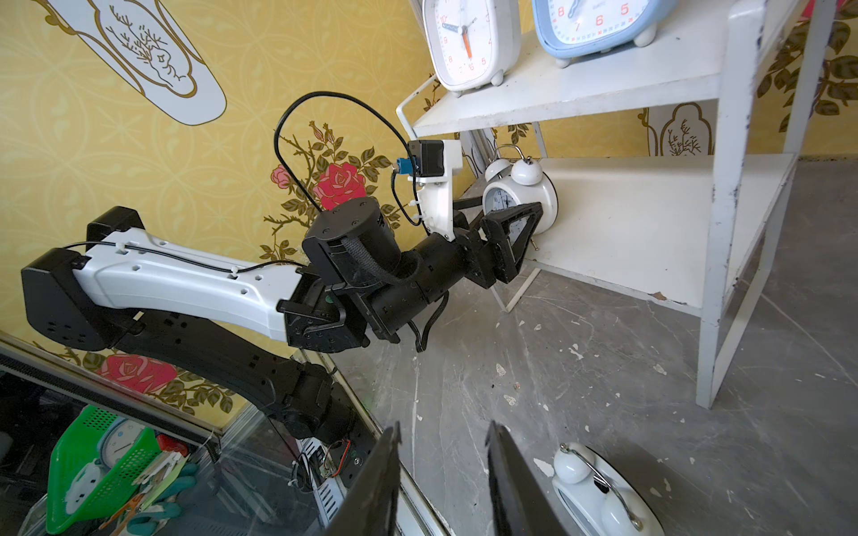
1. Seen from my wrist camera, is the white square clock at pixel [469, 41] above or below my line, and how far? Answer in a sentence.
On the wrist cam picture, the white square clock at pixel [469, 41] is away from where the fingers aim, vertically, by 140 millimeters up.
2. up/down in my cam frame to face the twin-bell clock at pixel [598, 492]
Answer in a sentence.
The gripper, to aim squarely at the twin-bell clock at pixel [598, 492], must move in the image down.
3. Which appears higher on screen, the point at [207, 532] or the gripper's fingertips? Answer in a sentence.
In the image, the gripper's fingertips appear higher than the point at [207, 532].
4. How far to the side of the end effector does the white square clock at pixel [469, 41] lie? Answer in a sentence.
The lateral shift required before the jaws line up with the white square clock at pixel [469, 41] is 26 millimeters to the right.
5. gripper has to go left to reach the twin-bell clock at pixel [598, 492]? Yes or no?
No.
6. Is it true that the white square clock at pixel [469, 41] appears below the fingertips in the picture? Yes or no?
No.
